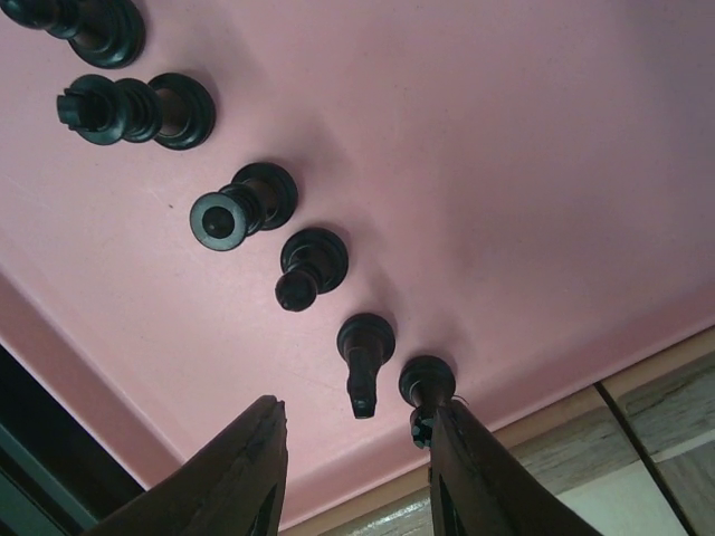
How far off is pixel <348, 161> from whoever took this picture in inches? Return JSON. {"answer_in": 4.7}
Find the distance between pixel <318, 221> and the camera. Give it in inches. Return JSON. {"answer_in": 5.0}
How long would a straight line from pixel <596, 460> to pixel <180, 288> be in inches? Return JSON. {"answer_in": 5.1}
